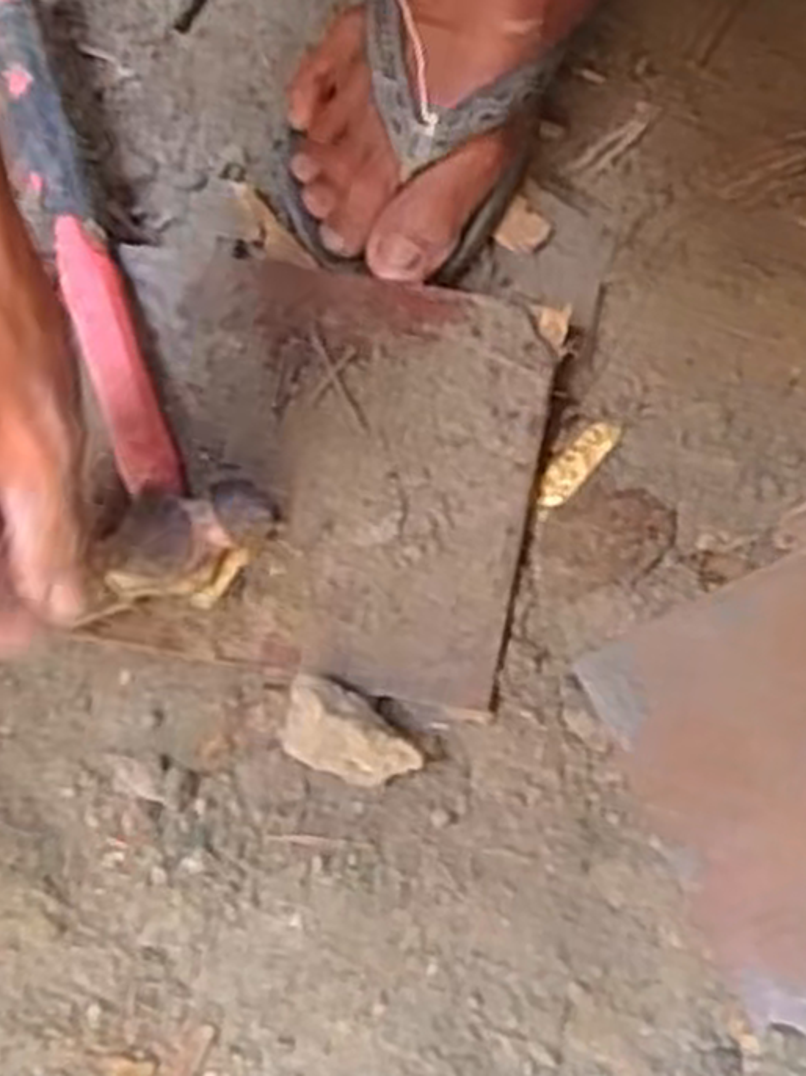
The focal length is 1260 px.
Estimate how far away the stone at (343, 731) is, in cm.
49.5
